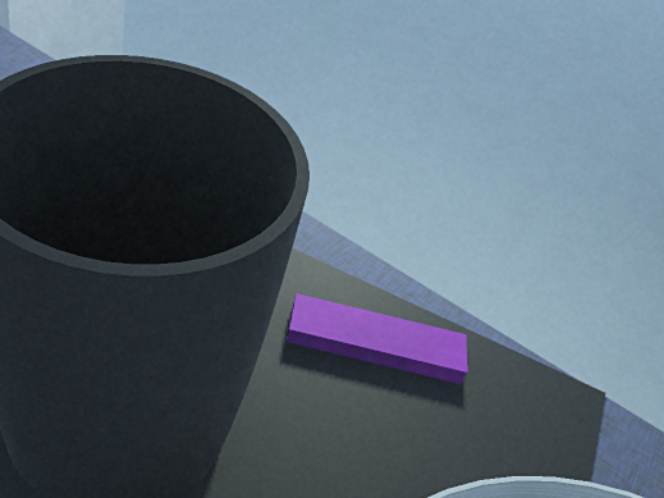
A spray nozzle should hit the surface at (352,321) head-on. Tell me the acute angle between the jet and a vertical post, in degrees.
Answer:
0°
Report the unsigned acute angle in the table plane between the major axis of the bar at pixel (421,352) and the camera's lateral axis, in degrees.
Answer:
6°
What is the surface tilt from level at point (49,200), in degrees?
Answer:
88°
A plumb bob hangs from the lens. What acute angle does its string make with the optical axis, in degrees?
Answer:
48°
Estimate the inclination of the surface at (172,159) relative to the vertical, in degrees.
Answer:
1°
